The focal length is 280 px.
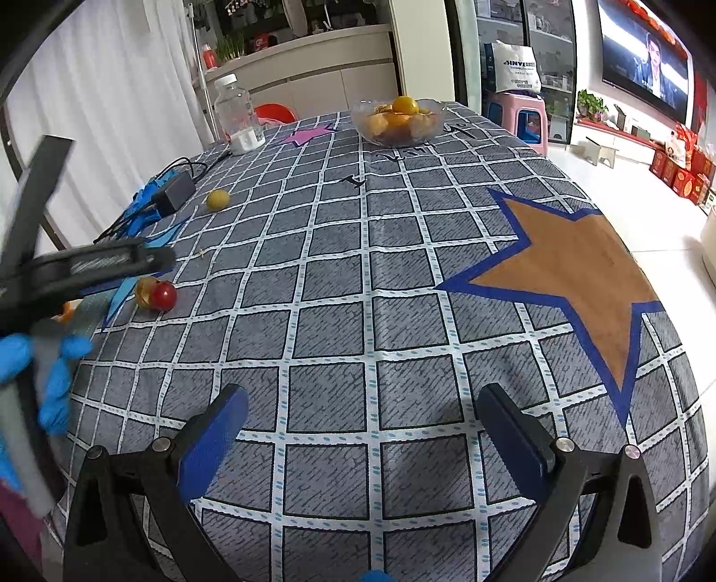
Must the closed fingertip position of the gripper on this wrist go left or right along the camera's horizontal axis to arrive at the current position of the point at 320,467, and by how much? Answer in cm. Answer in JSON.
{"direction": "left", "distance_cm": 1.8}

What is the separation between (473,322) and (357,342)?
0.198ft

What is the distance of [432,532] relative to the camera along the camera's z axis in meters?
0.078

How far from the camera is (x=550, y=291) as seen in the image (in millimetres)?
133

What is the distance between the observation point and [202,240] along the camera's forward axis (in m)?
0.237

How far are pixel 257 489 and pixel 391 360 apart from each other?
8.9cm

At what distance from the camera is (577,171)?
1257 mm

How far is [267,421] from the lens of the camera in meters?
0.118

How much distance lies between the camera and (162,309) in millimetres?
176

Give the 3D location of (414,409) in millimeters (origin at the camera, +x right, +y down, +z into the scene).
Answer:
(23, 45, 112)

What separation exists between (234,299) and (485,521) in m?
0.189

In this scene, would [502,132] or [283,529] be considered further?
[502,132]

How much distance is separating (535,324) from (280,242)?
0.607 feet

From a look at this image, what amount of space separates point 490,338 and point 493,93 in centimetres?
169.6

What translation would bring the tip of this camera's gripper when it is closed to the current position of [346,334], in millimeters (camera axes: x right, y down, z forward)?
(-9, -22, 13)

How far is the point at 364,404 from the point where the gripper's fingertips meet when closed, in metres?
0.014

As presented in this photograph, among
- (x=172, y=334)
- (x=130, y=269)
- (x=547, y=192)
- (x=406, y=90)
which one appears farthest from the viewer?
(x=406, y=90)

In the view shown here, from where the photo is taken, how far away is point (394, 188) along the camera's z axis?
0.747 feet

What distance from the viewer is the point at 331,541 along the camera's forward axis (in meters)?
0.080

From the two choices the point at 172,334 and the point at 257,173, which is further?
the point at 257,173

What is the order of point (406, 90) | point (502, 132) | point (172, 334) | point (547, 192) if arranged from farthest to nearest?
point (406, 90)
point (502, 132)
point (547, 192)
point (172, 334)

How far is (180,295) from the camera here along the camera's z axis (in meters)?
0.190

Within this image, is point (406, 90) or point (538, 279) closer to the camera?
point (538, 279)

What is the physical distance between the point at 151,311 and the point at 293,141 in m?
0.353

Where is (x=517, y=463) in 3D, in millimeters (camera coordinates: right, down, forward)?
(50, 50, 67)

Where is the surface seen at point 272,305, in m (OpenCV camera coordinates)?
(-0.054, 0.000, 0.164)

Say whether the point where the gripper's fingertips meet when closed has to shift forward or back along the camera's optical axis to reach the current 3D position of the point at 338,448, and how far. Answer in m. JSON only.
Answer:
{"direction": "back", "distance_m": 0.023}
